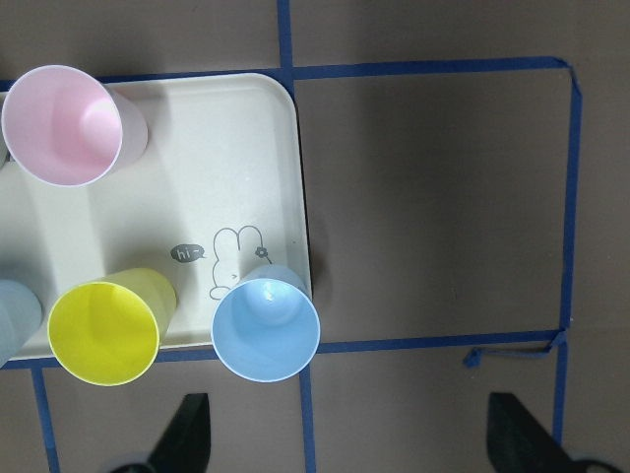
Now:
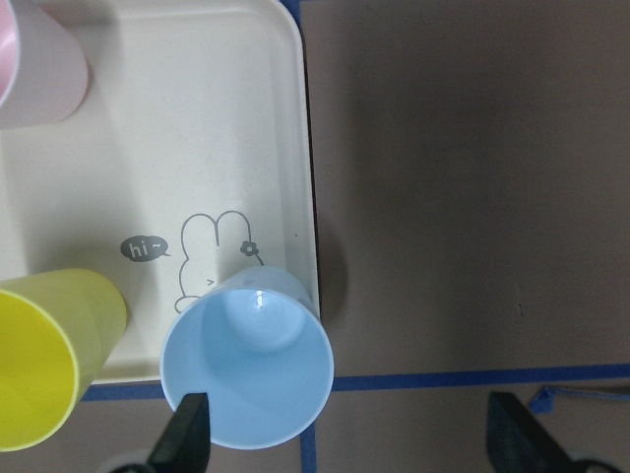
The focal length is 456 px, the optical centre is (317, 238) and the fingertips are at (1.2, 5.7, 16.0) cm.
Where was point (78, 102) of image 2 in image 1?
[141, 152]
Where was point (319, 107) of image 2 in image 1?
[308, 152]
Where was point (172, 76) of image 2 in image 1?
[206, 133]
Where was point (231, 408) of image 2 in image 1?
[254, 359]
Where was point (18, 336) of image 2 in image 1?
[107, 315]
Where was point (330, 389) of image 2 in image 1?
[317, 346]
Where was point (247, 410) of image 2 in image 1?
[264, 361]
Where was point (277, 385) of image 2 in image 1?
[283, 346]
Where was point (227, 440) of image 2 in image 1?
[252, 377]
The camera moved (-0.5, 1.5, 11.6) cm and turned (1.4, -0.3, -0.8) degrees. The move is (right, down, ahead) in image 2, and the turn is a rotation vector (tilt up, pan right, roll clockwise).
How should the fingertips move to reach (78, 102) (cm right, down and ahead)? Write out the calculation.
Same point in image 1: (141, 152)
Lens distortion: small
Without the rotation = (141, 152) rotated by (-1.4, 0.3, 0.8) degrees = (146, 161)
Disparity in x = 146 - 78 = 68 px
Pixels from centre = 146 - 317 = -171 px
Depth = (focal length * move right - pixels from centre * move ahead) / disparity = (456 * (-0.5) - (-171) * 11.6) / 68 = (-228 - (-1983.6)) / 68 = 1755.6 / 68 = 25.8 cm
Right of the camera = (x - centre x) * depth / focal length = (78 - 317) * 25.8 / 456 = -13.5 cm
Down from the camera = (y - centre y) * depth / focal length = (102 - 238) * 25.8 / 456 = -7.7 cm
From the fingertips = (right, down, depth) - fingertips = (-13.5, -7.7, 25.8) - (1.2, 5.7, 16.0) = (-14.7, -13.4, 9.8) cm
Is that point where the fingertips would close? no
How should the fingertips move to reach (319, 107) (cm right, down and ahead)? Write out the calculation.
Same point in image 1: (308, 152)
Lens distortion: small
Without the rotation = (308, 152) rotated by (-1.4, 0.3, 0.8) degrees = (312, 163)
Disparity in y = 163 - 107 = 56 px
Pixels from centre = 163 - 238 = -75 px
Depth = (focal length * move down - pixels from centre * move ahead) / disparity = (456 * 1.5 - (-75) * 11.6) / 56 = (684 - (-870)) / 56 = 1554 / 56 = 27.8 cm
Right of the camera = (x - centre x) * depth / focal length = (319 - 317) * 27.8 / 456 = 0.1 cm
Down from the camera = (y - centre y) * depth / focal length = (107 - 238) * 27.8 / 456 = -8.0 cm
From the fingertips = (right, down, depth) - fingertips = (0.1, -8.0, 27.8) - (1.2, 5.7, 16.0) = (-1.1, -13.7, 11.8) cm
Is that point where the fingertips would close? no
